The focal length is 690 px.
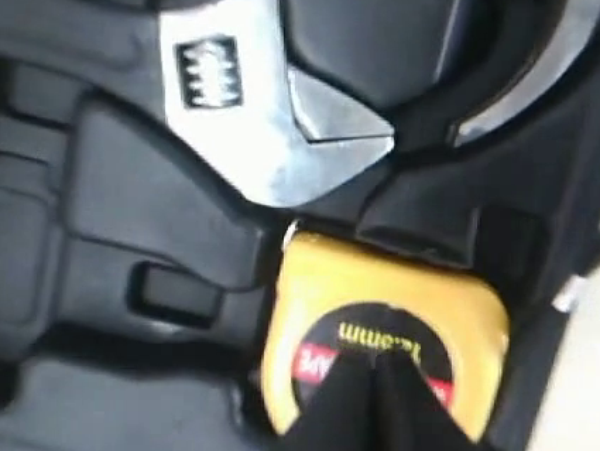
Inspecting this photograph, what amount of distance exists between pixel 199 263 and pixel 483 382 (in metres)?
0.075

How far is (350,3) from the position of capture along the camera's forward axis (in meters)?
0.161

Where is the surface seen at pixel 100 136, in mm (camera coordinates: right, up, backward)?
(-47, 21, -171)

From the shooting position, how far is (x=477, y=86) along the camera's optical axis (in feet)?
0.572

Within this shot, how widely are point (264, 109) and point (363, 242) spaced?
0.132ft

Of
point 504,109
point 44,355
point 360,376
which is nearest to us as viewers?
point 360,376

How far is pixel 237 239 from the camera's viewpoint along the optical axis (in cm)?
17.2

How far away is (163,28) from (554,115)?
0.093m

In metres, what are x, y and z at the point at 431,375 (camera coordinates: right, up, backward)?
(0.032, -0.037, -0.168)

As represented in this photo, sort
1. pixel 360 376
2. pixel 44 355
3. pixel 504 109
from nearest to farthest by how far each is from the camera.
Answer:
1. pixel 360 376
2. pixel 504 109
3. pixel 44 355

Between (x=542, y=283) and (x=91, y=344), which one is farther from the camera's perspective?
(x=91, y=344)

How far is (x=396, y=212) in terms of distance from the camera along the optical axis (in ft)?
0.553

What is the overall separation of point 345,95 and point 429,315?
0.056 m

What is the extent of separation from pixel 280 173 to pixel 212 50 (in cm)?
3.2

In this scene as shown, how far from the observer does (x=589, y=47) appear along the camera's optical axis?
6.13 inches

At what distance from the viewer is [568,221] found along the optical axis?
16.1 centimetres

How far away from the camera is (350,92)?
166 mm

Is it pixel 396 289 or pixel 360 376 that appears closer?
pixel 360 376

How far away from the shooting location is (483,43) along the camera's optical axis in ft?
0.562

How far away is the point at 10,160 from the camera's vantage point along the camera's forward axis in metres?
0.198

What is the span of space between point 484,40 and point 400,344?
7.8 cm

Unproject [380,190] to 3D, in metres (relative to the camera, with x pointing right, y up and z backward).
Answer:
(0.020, 0.009, -0.170)
